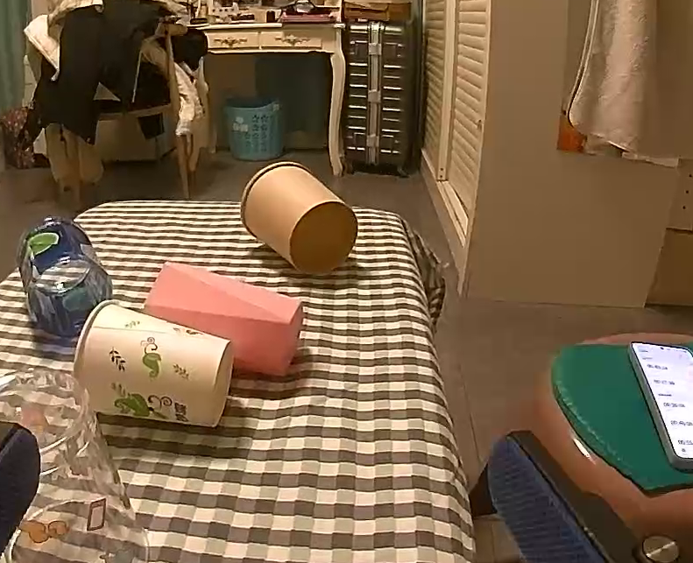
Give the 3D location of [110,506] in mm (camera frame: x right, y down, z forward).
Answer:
(-95, 95, 196)

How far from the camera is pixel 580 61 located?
1.196 m

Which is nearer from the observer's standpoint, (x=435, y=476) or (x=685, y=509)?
(x=435, y=476)

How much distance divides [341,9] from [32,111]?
1.466 metres

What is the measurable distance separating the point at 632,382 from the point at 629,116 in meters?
1.011

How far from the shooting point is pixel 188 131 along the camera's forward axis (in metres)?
1.956

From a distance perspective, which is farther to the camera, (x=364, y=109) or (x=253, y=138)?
(x=253, y=138)

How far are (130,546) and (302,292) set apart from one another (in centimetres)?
29.1

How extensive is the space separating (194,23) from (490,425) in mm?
2100

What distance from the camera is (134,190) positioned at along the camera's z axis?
7.280 ft

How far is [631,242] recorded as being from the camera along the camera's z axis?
55.89 inches

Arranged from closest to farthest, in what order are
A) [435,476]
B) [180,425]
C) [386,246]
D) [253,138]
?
1. [435,476]
2. [180,425]
3. [386,246]
4. [253,138]

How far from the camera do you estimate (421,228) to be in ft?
6.534

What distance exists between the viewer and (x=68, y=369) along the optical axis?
349mm

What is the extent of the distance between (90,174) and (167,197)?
356 millimetres

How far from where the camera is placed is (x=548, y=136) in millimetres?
1290

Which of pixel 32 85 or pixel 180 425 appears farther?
pixel 32 85

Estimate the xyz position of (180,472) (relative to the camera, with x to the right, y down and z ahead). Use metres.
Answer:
(-0.089, 0.107, 0.277)

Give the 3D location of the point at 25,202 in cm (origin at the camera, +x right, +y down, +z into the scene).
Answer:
(-142.2, -35.6, 209.6)

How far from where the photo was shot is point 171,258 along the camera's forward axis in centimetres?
51.7

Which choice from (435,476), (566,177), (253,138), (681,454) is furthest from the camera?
(253,138)

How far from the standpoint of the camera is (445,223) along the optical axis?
75.70 inches

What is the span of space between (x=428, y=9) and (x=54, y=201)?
1.952 m
